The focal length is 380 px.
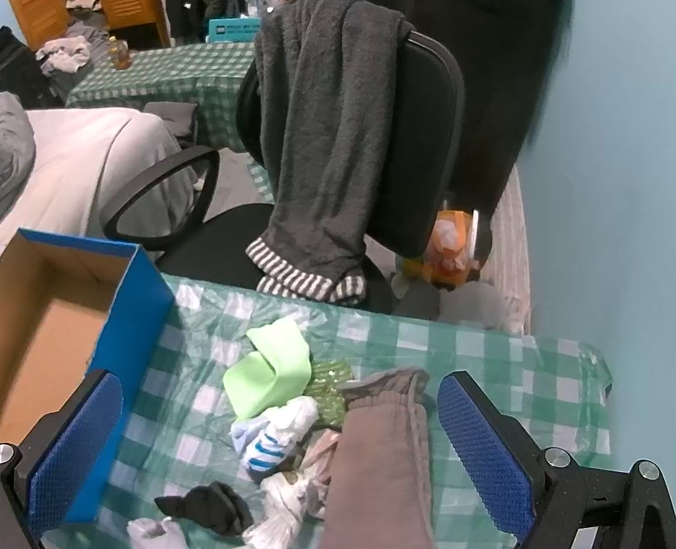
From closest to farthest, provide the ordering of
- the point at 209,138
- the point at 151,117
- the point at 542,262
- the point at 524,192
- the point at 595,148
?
the point at 595,148 → the point at 542,262 → the point at 524,192 → the point at 151,117 → the point at 209,138

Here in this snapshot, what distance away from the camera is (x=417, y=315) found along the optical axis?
0.53m

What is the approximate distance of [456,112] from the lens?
466mm

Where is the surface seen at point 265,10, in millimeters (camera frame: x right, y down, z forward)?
(-333, -1407, 1669)

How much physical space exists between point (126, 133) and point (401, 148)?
3.252ft

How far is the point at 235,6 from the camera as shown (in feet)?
5.37

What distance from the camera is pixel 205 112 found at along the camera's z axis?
1506mm

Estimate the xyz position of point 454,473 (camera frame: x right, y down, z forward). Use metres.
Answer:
(0.127, 0.204, 0.348)

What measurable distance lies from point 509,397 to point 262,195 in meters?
1.32

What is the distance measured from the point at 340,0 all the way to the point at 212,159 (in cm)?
43.2

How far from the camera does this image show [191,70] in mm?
1456

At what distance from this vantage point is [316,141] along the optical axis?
2.080 ft

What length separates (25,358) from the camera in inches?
15.35

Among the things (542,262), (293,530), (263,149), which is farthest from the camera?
(542,262)

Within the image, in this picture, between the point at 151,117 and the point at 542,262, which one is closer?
the point at 542,262

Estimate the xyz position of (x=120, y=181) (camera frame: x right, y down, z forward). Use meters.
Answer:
(-0.676, -0.297, 1.039)

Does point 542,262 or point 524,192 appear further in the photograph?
point 524,192

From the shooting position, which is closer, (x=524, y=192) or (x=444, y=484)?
(x=444, y=484)

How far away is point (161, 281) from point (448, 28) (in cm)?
82.5

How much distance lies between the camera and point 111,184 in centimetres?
100.9

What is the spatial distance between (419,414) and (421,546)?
13.2cm

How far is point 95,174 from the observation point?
38.10 inches

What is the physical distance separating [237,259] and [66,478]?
71.6 cm
